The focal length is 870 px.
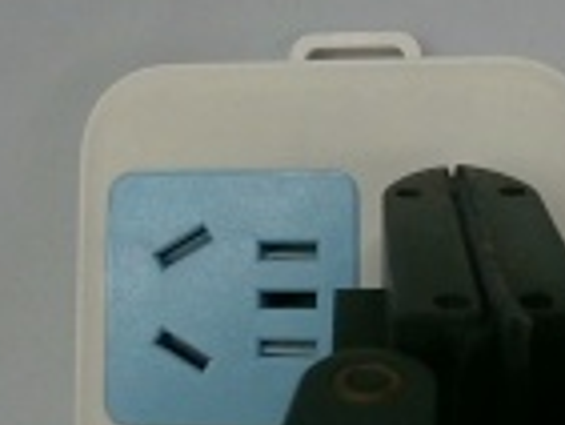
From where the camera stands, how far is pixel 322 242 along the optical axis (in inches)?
4.54

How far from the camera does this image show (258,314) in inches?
4.60

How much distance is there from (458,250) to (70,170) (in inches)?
3.57

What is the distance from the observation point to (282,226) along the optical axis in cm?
11.7

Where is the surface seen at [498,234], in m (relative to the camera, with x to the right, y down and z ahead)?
(0.021, 0.002, 0.084)

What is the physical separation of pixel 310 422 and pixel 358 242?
49mm

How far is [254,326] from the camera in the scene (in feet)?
0.383

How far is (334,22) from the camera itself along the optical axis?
14.6cm

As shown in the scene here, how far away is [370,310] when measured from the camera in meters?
0.086

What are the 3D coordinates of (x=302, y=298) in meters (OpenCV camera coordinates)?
(0.003, 0.011, 0.116)

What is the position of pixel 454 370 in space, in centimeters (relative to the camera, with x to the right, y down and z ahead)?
(1.5, 1.4, 7.6)

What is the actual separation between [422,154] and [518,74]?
1.7cm

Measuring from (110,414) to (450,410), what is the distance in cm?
5.9

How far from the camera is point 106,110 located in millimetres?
124

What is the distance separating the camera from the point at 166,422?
11.9 centimetres

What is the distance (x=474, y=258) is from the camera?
0.271 ft

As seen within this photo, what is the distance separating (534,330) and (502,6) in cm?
8.2

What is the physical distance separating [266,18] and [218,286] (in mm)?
53

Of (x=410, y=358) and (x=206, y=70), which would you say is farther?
(x=206, y=70)
